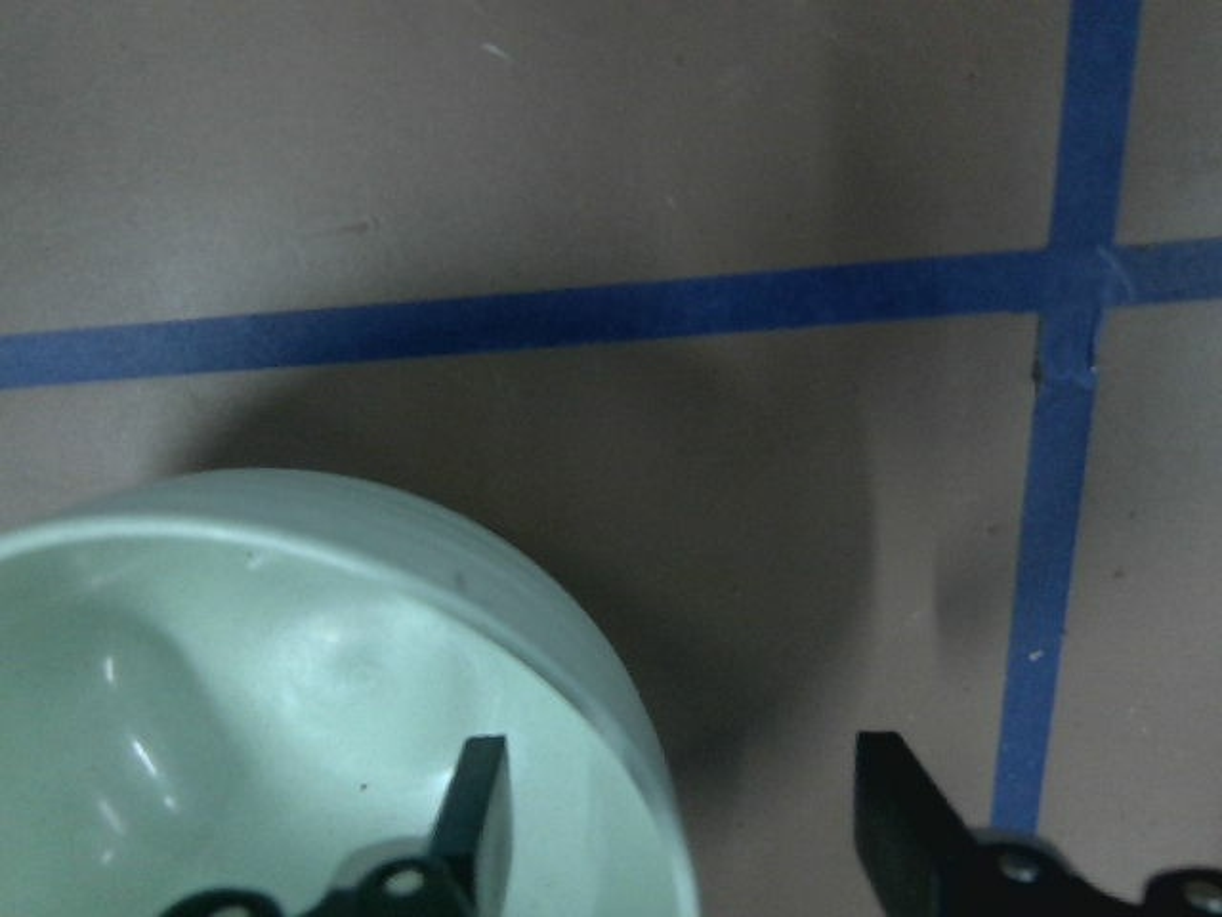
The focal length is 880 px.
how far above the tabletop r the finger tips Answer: The drop is 0.025 m.
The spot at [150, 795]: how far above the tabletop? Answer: Its height is 0.016 m.
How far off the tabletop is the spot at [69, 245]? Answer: Its height is 0.000 m.
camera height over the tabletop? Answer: The camera is at 0.146 m.
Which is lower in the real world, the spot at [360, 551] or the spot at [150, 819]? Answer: It's the spot at [150, 819].
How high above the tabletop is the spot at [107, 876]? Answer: Its height is 0.028 m.
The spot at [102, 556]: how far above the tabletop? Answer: It's 0.016 m up.
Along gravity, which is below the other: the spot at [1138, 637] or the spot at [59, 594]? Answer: The spot at [1138, 637] is lower.
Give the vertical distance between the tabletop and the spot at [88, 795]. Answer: It's 0.022 m up.
